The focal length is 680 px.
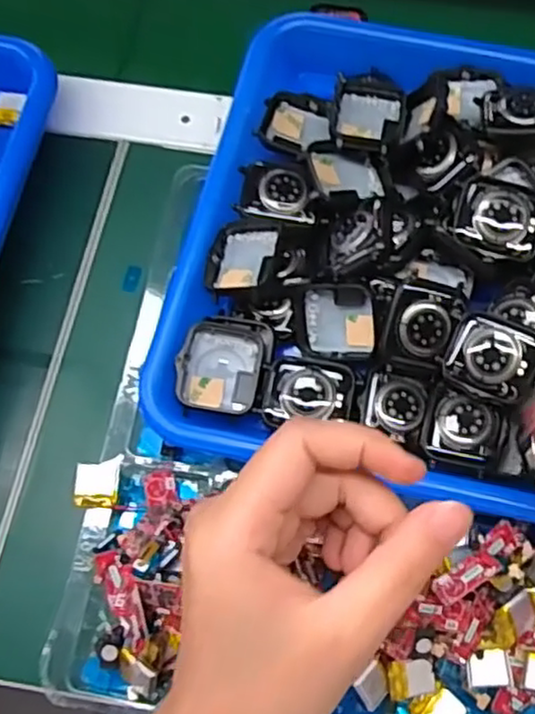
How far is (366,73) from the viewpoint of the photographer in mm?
379

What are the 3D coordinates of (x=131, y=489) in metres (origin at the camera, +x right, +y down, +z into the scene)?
(-0.064, 0.066, 0.344)

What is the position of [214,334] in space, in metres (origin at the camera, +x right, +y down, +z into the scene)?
(-0.022, -0.010, 0.333)

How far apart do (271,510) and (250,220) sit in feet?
0.617

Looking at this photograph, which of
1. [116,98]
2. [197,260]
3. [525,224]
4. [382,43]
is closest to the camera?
[525,224]

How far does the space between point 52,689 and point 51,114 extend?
0.986 ft

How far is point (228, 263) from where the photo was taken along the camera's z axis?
34.6 cm

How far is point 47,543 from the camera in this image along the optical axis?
0.371 m

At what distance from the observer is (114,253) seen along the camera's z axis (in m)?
0.412

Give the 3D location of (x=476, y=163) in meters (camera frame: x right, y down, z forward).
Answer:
(0.103, -0.094, 0.324)

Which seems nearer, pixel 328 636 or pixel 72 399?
pixel 328 636

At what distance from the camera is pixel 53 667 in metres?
0.320

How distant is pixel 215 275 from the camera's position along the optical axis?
1.122 ft

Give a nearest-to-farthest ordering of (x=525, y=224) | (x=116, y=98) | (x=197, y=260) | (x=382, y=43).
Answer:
(x=525, y=224) < (x=197, y=260) < (x=382, y=43) < (x=116, y=98)

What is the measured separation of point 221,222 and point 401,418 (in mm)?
133

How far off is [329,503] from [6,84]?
1.194 feet

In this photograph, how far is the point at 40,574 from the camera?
0.368 meters

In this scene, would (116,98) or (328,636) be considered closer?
(328,636)

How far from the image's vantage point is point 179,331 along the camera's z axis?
0.333 metres

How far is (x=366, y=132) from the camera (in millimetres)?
350

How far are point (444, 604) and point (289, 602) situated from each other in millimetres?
102

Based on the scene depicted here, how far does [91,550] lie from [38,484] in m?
0.057

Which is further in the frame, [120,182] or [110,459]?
[120,182]
